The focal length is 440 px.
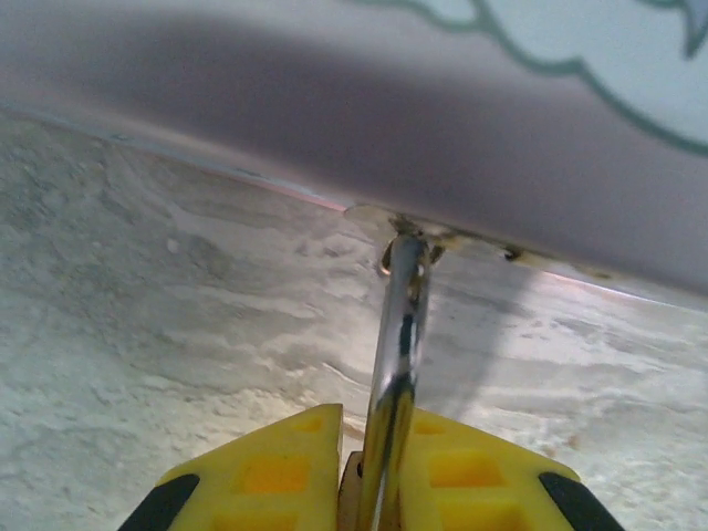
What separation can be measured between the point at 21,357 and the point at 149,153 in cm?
5.0

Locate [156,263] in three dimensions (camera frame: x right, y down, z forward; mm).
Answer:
(-42, 0, 93)

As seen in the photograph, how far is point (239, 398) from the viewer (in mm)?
100

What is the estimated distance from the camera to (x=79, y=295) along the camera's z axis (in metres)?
0.090

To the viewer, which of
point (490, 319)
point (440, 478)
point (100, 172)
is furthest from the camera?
point (490, 319)

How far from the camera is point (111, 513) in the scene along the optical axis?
97 mm

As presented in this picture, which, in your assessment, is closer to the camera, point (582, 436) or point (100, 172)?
point (100, 172)

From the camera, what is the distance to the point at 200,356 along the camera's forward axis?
0.097 metres

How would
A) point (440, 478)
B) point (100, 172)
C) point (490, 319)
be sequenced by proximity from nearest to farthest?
point (440, 478)
point (100, 172)
point (490, 319)

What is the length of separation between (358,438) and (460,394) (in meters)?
0.029

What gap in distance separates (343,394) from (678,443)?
10.6 centimetres

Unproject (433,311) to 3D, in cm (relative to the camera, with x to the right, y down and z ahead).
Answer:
(2.0, 1.1, 10.8)

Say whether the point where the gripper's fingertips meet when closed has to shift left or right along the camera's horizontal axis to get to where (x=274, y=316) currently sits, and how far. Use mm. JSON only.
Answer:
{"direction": "left", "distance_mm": 20}

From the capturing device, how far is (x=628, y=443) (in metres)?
0.126

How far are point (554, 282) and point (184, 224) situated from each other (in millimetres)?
93

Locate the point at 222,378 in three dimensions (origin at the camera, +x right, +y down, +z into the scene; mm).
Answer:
(-29, 26, 99)

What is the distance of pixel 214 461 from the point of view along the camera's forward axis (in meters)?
0.068

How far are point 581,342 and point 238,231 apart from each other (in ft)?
0.312

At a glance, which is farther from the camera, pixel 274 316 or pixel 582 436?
pixel 582 436

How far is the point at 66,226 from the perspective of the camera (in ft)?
0.290

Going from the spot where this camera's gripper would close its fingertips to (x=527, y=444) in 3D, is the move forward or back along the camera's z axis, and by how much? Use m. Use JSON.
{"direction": "forward", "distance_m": 0.025}

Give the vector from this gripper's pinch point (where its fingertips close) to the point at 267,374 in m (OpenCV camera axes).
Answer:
(-0.022, -0.009, 0.008)

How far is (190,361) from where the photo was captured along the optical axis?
0.097 metres

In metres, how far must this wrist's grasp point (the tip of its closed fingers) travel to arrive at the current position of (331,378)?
0.015

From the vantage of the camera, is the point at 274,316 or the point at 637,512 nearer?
the point at 274,316

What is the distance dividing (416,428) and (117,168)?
7.9 cm

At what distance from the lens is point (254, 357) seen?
0.100 metres
